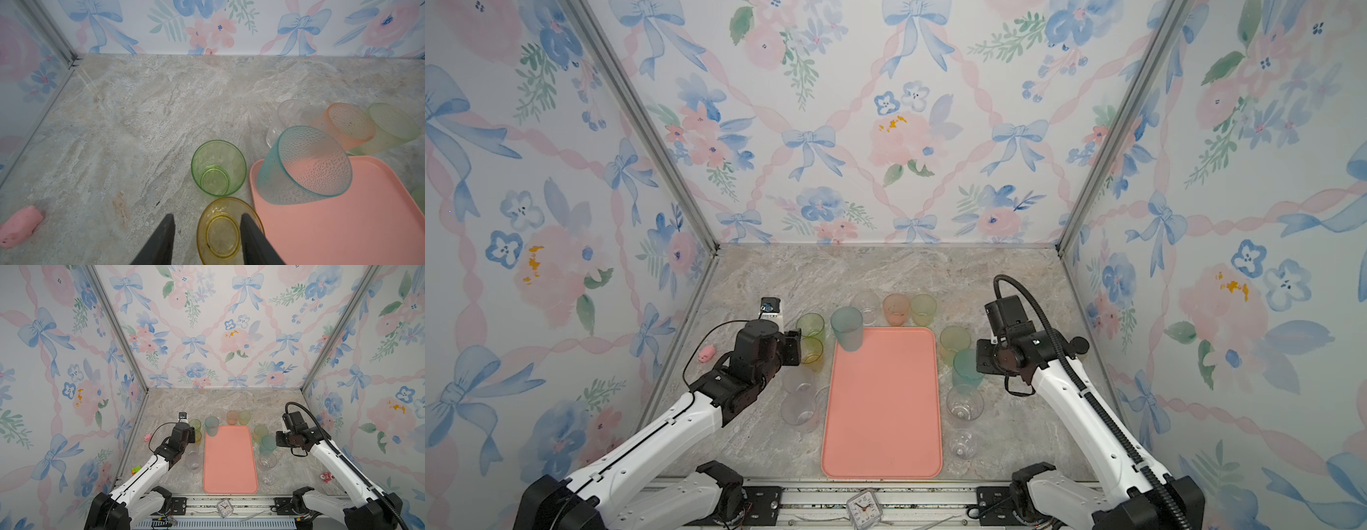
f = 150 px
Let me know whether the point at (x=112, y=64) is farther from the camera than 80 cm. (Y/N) N
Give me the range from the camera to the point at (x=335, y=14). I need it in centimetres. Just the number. 41.8
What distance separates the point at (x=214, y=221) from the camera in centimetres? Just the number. 23.2
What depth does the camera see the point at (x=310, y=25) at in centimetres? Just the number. 43.8
